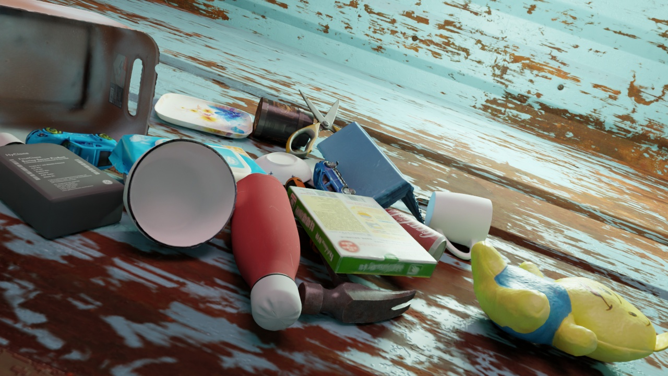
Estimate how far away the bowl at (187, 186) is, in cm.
52.1
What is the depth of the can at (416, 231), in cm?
66.9
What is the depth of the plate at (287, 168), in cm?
79.8
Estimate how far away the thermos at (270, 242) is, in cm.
51.1
